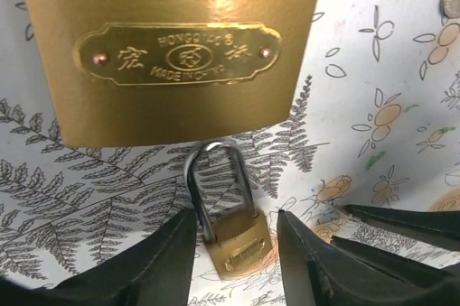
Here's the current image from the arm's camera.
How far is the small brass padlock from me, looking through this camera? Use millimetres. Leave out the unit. 155
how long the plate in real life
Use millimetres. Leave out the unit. 50
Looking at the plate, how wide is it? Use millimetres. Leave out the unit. 14
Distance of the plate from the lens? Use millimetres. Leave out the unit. 82
